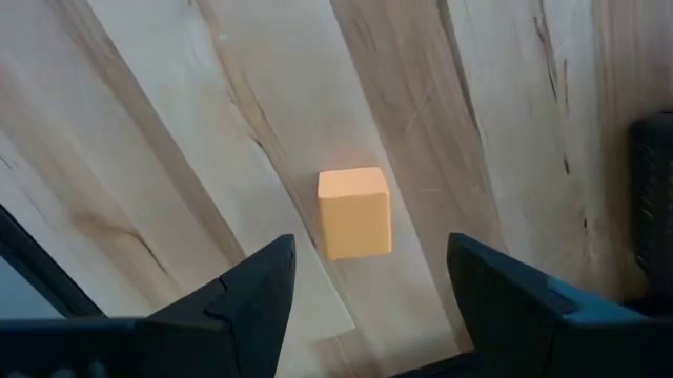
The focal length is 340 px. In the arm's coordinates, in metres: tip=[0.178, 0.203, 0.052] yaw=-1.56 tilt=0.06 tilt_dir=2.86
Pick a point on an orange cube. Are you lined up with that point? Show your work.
Orange cube: at (353, 212)
Where the gripper would land: (371, 204)
Offset right in the image ≈ -0.007 m
Offset up in the image ≈ -0.003 m
Image right, in the arm's axes = (cos(yaw), sin(yaw)) = (cos(-1.56), sin(-1.56)) = (0.011, -1.000)
Image up, in the arm's axes = (-sin(yaw), cos(yaw)) = (1.000, 0.011)
Move = offset right · image right + offset up · image up = -0.007 · (0.011, -1.000) + (-0.003) · (1.000, 0.011) = (-0.003, 0.007) m
Target = tip + move = (0.178, 0.203) + (-0.003, 0.007) = (0.175, 0.210) m
Length of the move = √((-0.003)² + 0.007²) = 0.008 m
Lined up (within 0.02 m)? 0.008 < 0.02, so yes
